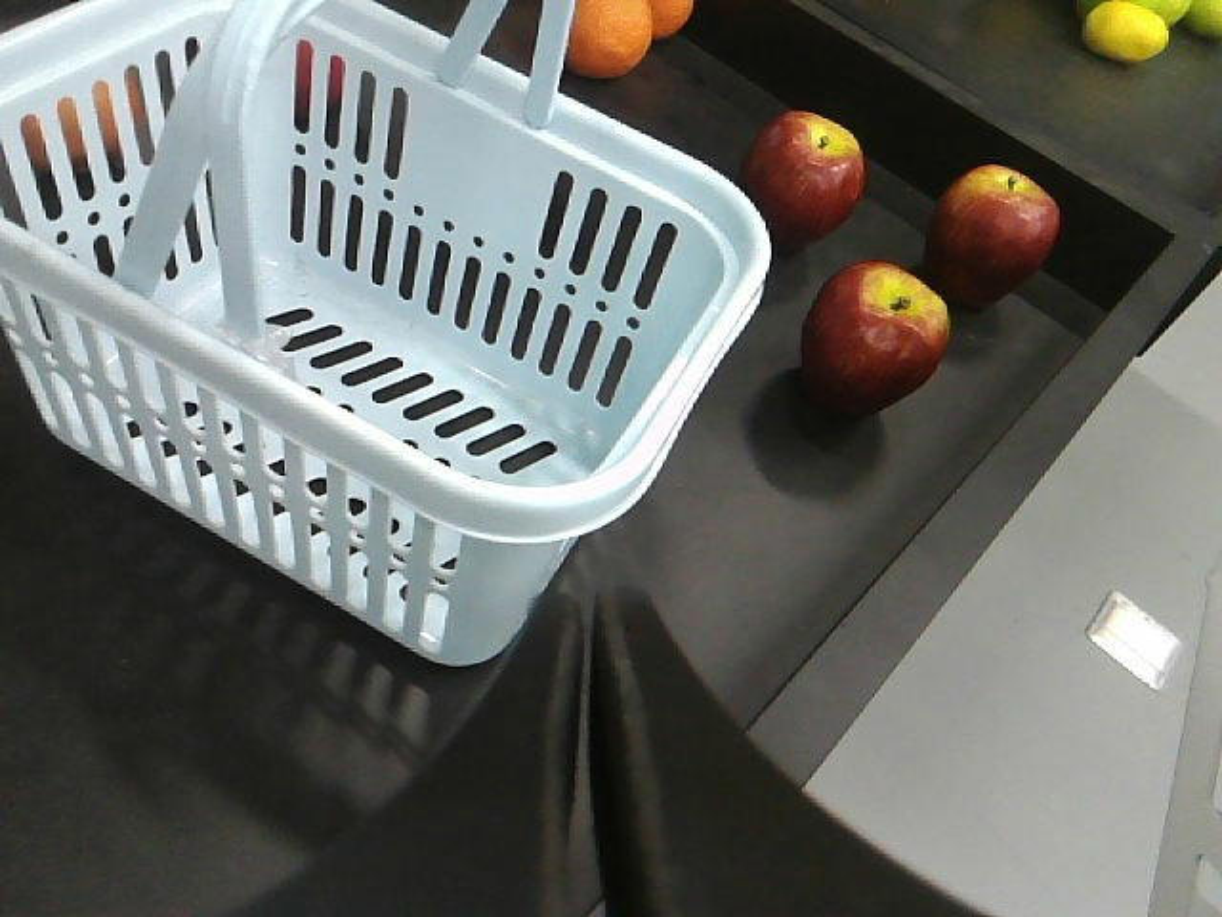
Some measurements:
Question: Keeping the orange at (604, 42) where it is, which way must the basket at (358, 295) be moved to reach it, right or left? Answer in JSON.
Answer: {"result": "right"}

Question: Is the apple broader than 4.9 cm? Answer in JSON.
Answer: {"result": true}

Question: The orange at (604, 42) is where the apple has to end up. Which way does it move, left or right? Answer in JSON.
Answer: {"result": "left"}

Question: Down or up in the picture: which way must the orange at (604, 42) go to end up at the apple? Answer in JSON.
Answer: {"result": "down"}

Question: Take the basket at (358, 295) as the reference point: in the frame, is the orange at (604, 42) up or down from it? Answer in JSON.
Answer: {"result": "up"}

